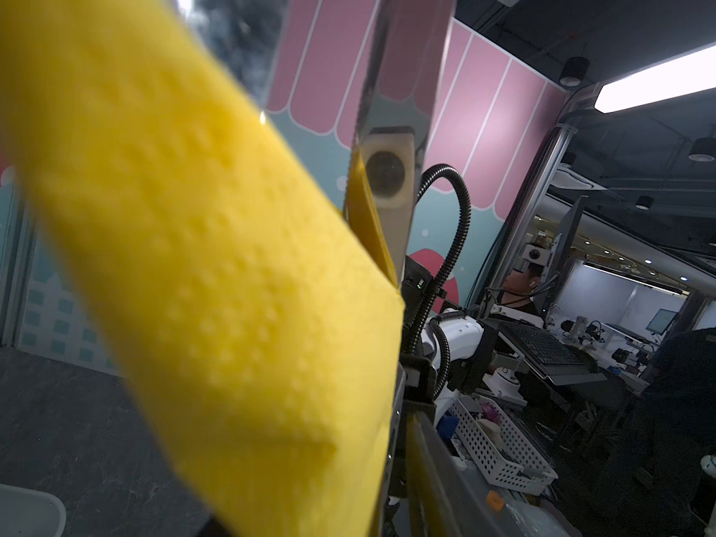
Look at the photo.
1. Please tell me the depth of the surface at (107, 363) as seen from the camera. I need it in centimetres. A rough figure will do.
70
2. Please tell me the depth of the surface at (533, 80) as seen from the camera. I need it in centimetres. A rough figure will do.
68
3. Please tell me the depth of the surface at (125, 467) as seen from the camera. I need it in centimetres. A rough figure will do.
51
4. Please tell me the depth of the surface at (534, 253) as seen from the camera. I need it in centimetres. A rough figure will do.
75
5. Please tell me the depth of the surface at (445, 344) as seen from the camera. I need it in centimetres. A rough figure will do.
37
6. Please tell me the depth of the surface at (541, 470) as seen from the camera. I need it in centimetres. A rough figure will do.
85
